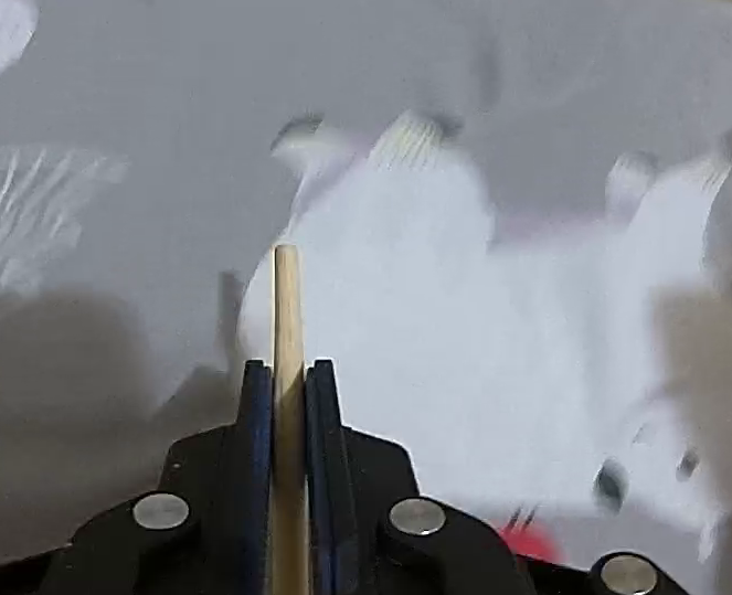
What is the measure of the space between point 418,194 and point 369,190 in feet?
0.044

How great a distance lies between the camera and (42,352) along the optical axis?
0.147 m

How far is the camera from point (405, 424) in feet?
0.500

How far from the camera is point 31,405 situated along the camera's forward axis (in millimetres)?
141

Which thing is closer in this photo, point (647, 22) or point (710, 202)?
point (710, 202)

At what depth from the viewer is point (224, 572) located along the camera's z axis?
0.211 ft

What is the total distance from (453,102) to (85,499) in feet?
0.493

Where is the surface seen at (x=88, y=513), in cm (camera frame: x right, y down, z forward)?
(-5.7, 4.8, 13.2)

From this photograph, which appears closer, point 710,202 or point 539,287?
point 539,287

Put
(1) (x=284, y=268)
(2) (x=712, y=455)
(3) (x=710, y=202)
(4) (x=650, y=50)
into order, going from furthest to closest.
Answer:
(4) (x=650, y=50) > (3) (x=710, y=202) > (2) (x=712, y=455) > (1) (x=284, y=268)

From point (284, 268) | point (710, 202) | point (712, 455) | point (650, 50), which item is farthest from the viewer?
point (650, 50)

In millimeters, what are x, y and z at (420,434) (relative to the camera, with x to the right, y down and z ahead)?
(12, 31, 152)

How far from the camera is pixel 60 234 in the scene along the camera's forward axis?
0.528ft

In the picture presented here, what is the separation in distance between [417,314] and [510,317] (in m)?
0.024

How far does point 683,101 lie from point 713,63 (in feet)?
0.114

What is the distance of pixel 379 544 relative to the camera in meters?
0.071

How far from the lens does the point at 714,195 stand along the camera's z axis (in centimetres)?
19.8

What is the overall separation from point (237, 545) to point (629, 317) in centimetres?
13.5

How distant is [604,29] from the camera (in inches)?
9.07

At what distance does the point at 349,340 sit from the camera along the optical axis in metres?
0.161

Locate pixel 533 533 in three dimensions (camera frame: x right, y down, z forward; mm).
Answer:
(38, 53, 144)

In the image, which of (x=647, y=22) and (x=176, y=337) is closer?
(x=176, y=337)

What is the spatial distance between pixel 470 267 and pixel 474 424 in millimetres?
42
